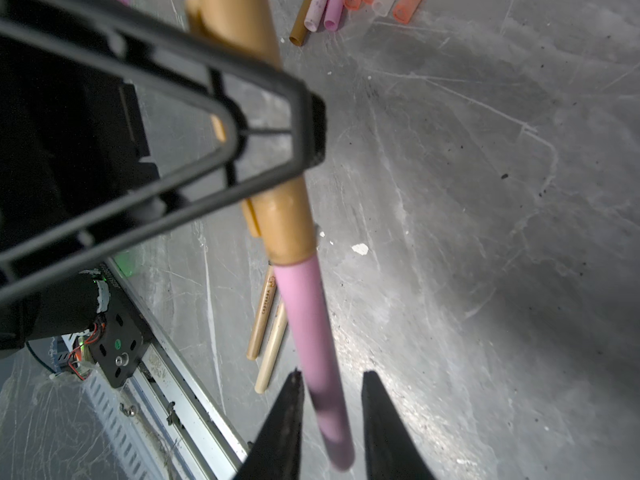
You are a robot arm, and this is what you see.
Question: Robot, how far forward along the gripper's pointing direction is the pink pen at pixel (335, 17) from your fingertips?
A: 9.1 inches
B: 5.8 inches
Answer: A

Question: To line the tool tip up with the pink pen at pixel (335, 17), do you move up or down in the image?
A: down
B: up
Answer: B

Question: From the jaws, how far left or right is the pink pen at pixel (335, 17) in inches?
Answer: right: 0.3 inches

